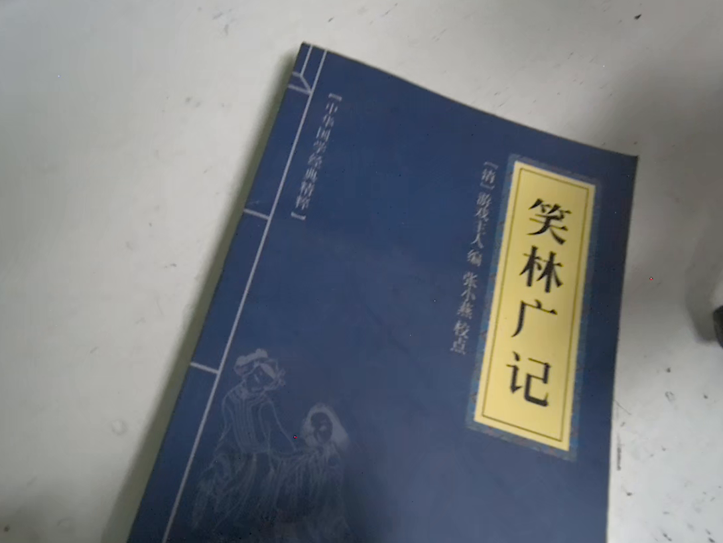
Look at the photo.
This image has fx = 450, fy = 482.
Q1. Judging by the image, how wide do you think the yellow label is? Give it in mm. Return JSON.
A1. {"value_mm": 31}

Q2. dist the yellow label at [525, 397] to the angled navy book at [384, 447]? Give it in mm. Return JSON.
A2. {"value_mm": 48}

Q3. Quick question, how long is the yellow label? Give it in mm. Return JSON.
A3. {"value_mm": 90}

